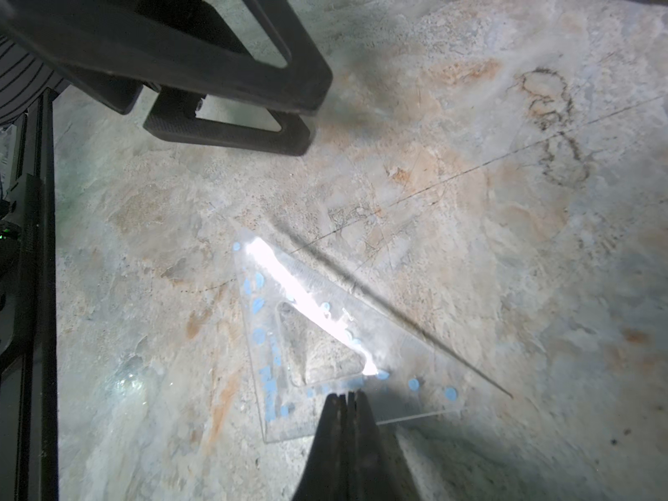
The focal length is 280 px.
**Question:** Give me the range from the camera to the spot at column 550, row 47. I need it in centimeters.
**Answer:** 11.8 cm, roughly.

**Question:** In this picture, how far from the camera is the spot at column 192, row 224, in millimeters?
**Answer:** 176 mm.

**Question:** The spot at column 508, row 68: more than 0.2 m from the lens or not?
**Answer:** nope

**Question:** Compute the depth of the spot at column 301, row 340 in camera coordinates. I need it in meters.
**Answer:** Estimated at 0.117 m.

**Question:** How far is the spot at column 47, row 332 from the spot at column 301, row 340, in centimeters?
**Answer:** About 19.8 cm.

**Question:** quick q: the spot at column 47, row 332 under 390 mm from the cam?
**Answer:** yep

